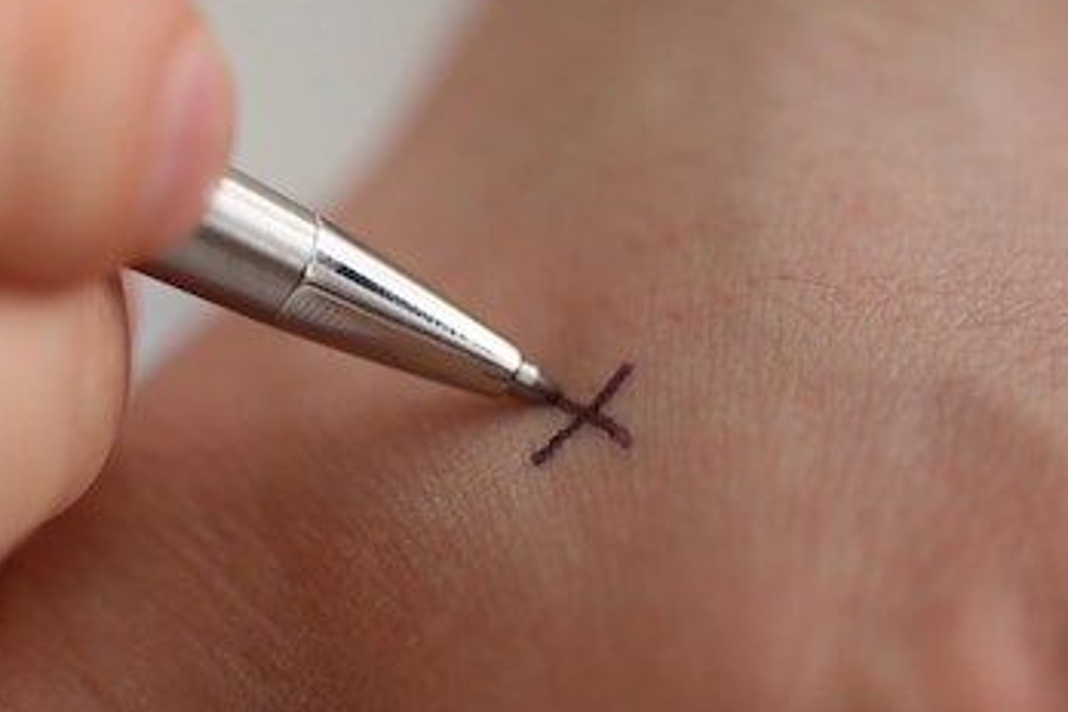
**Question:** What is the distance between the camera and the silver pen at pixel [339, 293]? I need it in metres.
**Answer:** approximately 0.201 meters

